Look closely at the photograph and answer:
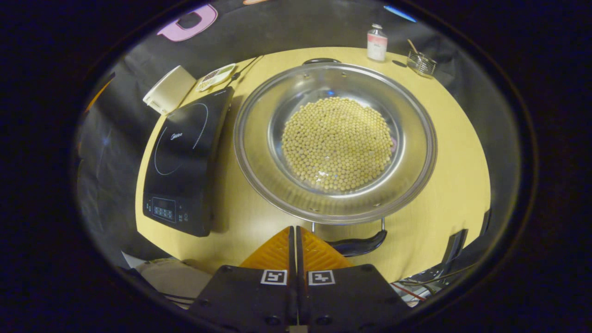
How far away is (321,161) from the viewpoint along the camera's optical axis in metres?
0.23

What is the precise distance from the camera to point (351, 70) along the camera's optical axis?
0.631 feet

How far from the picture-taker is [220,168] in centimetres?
26.8

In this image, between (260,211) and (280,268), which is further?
(260,211)

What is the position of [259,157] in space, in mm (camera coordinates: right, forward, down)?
(-54, 208, -22)

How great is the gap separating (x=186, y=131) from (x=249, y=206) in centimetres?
22.5

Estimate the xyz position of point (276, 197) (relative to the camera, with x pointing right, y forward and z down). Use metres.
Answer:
(-0.022, 0.159, 0.034)

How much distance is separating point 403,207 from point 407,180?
0.05m

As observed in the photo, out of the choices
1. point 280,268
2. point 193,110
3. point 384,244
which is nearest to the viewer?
point 280,268

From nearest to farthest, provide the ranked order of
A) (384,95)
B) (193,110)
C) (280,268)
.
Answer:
(280,268)
(384,95)
(193,110)

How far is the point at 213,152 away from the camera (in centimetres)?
22.8

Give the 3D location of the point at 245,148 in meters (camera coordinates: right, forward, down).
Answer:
(-0.069, 0.191, -0.033)

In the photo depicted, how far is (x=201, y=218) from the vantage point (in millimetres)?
184

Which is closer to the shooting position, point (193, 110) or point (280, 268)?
point (280, 268)

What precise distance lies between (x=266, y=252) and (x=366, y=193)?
15.5 centimetres

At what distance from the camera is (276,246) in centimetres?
10.4

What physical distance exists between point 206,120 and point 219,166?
0.369 ft

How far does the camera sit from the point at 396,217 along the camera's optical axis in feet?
0.58

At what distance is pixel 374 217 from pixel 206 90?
601 millimetres

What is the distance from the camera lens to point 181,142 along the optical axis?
0.769 feet

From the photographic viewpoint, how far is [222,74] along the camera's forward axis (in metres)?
0.38

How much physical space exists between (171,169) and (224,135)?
0.480ft

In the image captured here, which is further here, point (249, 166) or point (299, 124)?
point (299, 124)
